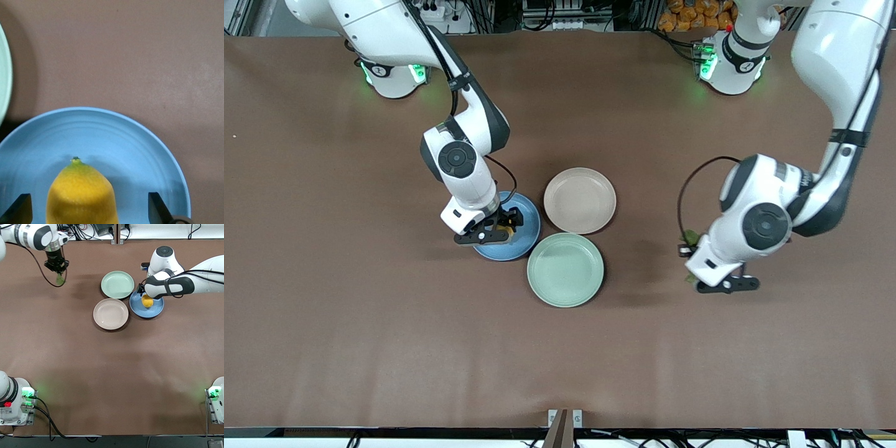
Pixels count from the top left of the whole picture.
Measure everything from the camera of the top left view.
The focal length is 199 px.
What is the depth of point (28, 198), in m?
0.14
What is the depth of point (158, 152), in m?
0.18
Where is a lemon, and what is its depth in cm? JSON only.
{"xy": [83, 207], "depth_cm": 14.1}
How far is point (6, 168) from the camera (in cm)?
18.6
